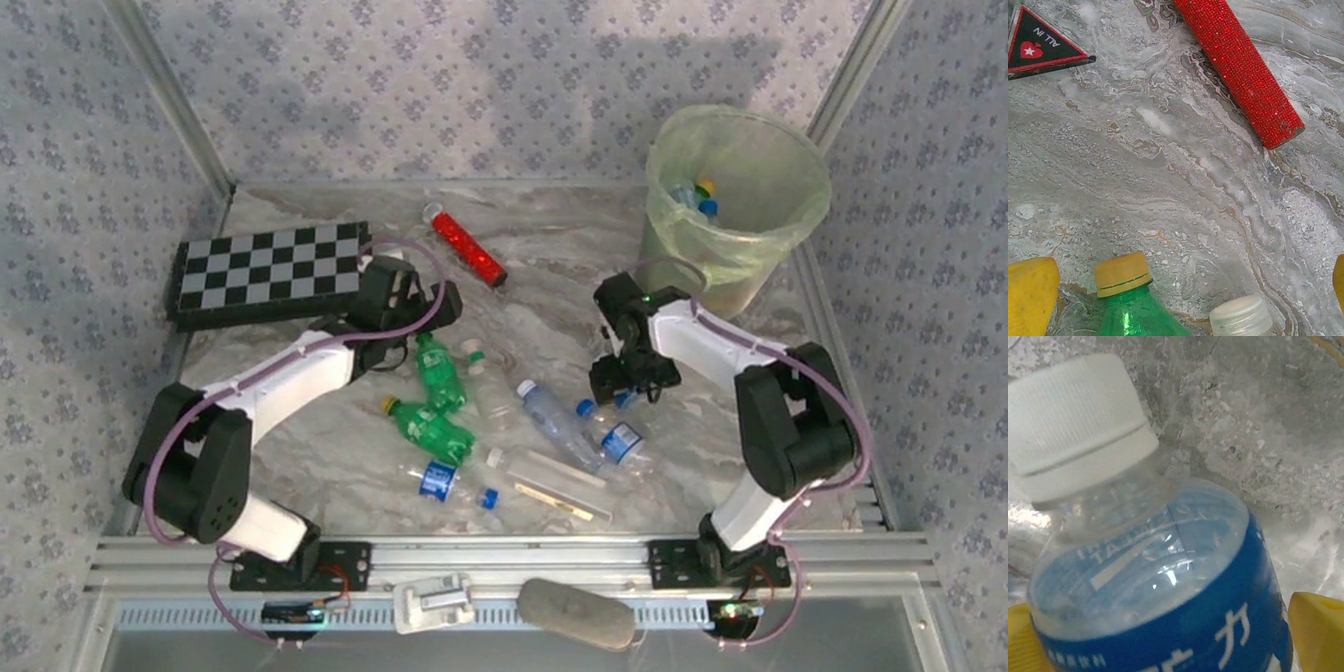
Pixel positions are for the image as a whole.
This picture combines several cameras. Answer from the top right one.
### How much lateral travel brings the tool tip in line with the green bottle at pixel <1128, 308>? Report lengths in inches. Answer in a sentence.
The TCP must translate sideways to align with the green bottle at pixel <1128, 308>, by 1.4 inches to the left.

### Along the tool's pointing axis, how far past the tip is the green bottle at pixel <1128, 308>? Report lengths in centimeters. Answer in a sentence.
The fingertips would draw level with the green bottle at pixel <1128, 308> after a forward move of 2.9 centimeters.

